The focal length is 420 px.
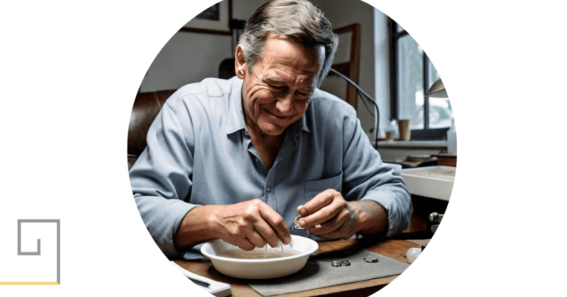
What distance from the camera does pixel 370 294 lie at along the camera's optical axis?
72 cm

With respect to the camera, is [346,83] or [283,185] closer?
[283,185]

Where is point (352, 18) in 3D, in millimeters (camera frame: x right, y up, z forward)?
(202, 381, 1216)

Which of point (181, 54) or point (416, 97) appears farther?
point (416, 97)

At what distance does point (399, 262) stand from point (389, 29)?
118 centimetres

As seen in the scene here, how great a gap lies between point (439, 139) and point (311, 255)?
1169 mm

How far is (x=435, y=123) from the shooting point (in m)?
1.79

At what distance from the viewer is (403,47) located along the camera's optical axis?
1.79 meters

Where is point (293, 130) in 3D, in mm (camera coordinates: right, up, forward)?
(23, 41, 953)

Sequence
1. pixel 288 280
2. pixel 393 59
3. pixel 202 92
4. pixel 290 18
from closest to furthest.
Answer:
1. pixel 288 280
2. pixel 290 18
3. pixel 202 92
4. pixel 393 59

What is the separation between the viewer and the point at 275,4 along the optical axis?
2.74ft

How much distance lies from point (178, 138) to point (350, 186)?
0.42 m

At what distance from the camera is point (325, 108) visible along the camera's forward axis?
1.02m

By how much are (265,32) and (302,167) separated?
31 centimetres

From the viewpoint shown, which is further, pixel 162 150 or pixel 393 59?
pixel 393 59

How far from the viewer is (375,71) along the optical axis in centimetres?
167

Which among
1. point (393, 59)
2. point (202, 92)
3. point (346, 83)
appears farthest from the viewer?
point (393, 59)

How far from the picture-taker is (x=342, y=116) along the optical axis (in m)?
1.02

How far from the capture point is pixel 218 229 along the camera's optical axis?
29.4 inches

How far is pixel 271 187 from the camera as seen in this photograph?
0.93 metres

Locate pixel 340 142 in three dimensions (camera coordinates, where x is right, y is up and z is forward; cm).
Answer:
(14, 2, 100)

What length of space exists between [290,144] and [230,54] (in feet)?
2.10

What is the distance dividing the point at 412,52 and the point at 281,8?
3.87 feet
